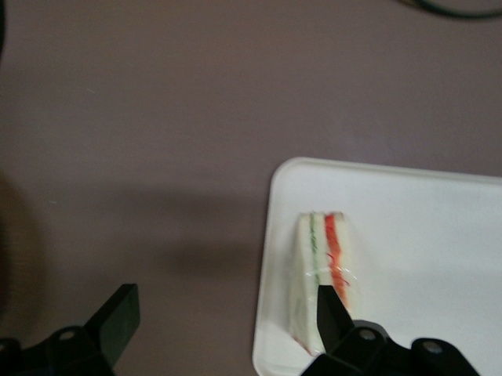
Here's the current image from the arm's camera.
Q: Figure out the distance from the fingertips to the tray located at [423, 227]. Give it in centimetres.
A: 27.6
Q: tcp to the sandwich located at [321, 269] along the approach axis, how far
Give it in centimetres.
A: 13.8
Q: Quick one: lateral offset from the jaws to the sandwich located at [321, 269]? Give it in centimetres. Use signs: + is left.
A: -8.3
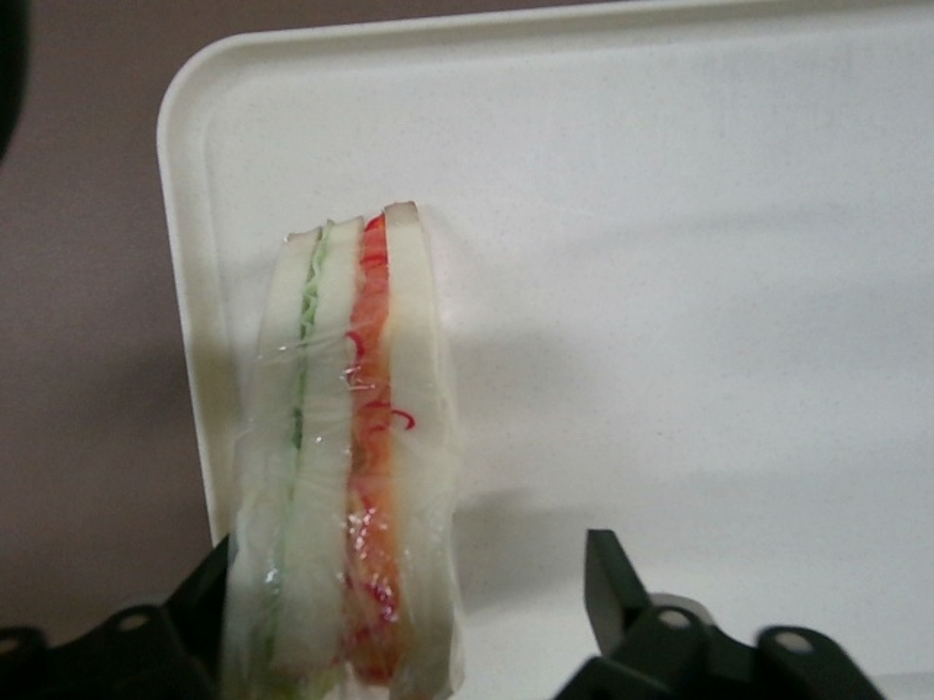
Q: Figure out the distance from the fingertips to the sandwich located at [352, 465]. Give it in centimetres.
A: 4.6
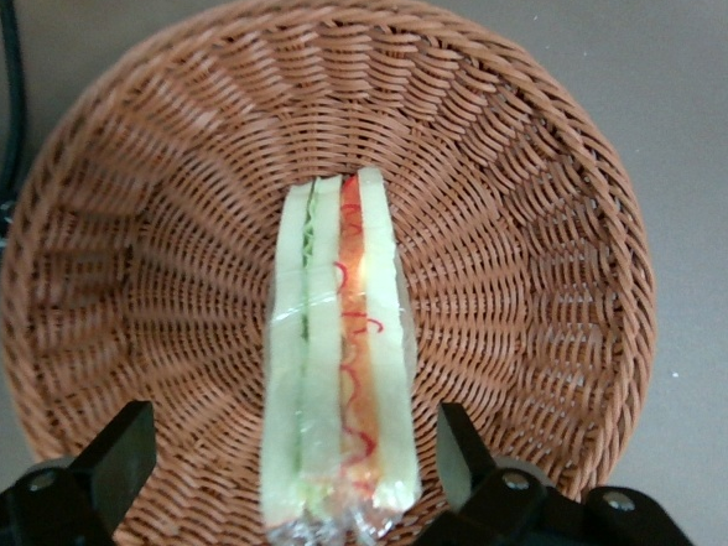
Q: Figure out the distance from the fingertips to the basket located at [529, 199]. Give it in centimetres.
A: 15.3
